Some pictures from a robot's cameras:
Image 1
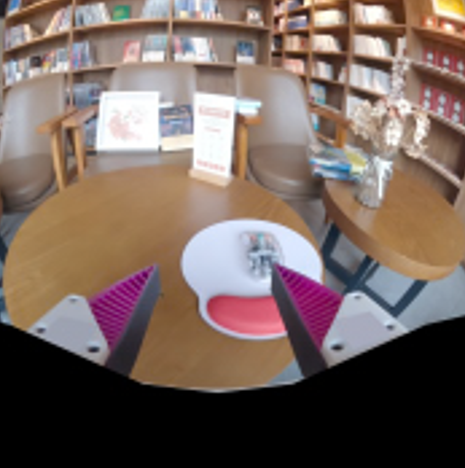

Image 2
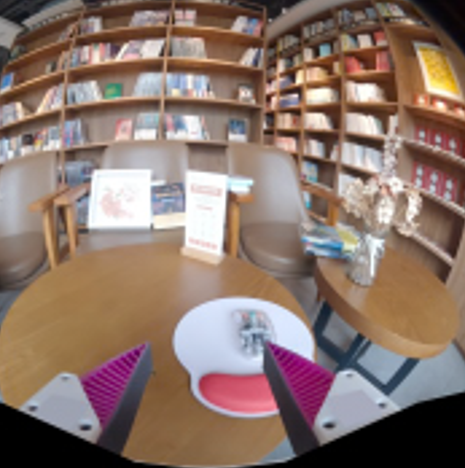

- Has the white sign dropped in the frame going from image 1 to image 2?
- yes
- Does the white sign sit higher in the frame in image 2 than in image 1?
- no
